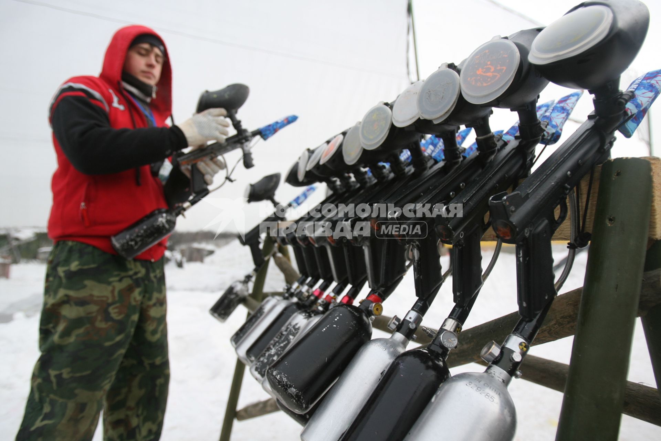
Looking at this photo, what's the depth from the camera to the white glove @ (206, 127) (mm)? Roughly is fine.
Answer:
1193 mm.
